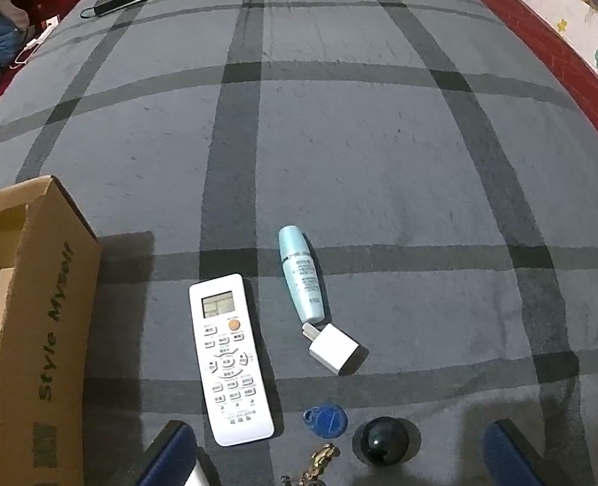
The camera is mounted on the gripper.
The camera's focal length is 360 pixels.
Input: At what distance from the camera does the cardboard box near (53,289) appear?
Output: around 9.2 inches
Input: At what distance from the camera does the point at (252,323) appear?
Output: around 11.3 inches
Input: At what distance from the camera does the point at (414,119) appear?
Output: around 16.4 inches
